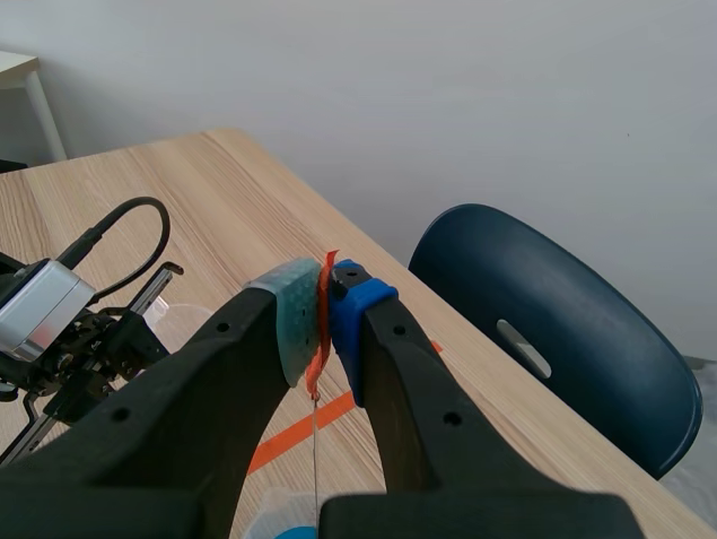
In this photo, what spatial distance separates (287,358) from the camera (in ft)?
0.362

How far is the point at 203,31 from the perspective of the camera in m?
1.064

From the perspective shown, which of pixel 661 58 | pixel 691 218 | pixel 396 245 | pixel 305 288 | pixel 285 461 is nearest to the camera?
pixel 305 288

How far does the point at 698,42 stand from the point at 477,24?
0.423m

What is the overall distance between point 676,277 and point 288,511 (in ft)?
3.933

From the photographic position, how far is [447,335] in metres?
0.571

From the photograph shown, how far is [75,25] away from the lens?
1128 millimetres

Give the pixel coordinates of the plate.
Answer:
(296,533)

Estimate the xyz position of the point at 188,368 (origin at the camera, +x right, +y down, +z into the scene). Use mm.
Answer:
(-28, 17, 74)

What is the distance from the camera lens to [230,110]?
3.875 feet

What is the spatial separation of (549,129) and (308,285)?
1.053 meters

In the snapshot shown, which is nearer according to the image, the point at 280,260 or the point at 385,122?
the point at 280,260

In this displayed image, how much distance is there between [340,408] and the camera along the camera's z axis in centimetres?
47.8

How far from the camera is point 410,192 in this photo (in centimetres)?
120.6

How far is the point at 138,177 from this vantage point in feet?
2.580

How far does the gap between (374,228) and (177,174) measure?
0.629 m

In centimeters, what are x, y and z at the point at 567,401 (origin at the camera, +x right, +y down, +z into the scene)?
(26.6, 16.9, 55.6)

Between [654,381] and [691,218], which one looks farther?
[691,218]
